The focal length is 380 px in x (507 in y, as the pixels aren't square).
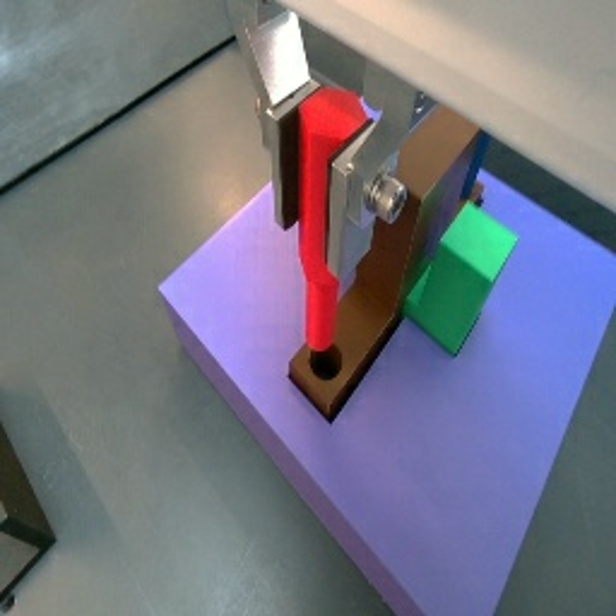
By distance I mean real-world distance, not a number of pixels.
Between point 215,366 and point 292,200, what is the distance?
0.387 ft

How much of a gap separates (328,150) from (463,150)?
0.097m

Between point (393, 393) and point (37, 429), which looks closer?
point (393, 393)

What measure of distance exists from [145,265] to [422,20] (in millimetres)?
305

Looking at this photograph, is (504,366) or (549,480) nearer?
(504,366)

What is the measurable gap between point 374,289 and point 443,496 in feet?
0.307

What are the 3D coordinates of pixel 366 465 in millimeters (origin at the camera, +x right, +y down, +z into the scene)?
(35, 63, 198)

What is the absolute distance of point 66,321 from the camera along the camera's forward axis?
302 mm

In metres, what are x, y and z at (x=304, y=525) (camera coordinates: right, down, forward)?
(0.002, 0.103, 0.236)

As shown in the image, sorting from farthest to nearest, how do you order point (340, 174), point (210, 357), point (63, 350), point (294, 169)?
point (63, 350) > point (210, 357) > point (294, 169) > point (340, 174)

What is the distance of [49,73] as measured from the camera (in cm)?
38.5

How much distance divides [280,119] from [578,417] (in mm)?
271

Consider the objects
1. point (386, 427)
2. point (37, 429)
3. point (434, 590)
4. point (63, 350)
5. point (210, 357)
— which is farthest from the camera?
point (63, 350)

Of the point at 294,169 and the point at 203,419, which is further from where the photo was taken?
the point at 203,419

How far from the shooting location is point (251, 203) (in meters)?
0.285

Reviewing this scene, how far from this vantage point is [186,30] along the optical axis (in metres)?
0.456

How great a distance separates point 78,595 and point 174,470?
0.237 ft

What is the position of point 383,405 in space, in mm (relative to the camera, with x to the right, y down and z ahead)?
(47, 42, 213)

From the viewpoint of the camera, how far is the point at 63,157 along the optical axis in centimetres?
39.2

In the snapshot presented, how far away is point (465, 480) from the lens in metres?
0.194

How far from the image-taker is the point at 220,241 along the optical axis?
0.267 metres

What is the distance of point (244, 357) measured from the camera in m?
0.227

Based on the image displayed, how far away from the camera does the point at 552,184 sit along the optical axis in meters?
0.329
